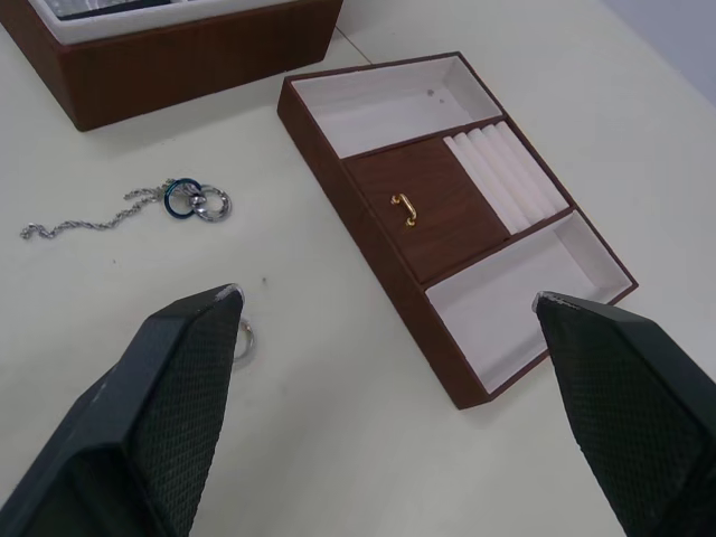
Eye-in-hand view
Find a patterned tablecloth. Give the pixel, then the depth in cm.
Not in the image

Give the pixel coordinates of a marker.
No marker visible

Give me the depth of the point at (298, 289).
22.1 cm

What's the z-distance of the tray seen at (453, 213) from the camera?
24.7 cm

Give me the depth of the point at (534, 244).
29.6 cm

